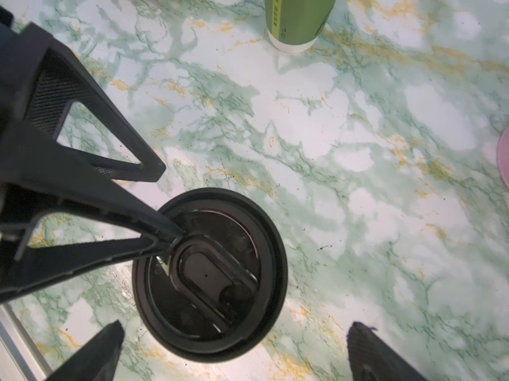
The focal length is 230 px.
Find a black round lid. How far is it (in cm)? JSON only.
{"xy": [208, 290], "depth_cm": 11.9}
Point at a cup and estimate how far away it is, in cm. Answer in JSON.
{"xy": [294, 18], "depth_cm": 22.2}
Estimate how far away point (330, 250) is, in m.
0.234
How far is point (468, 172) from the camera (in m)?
0.236
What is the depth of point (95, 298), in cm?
24.1
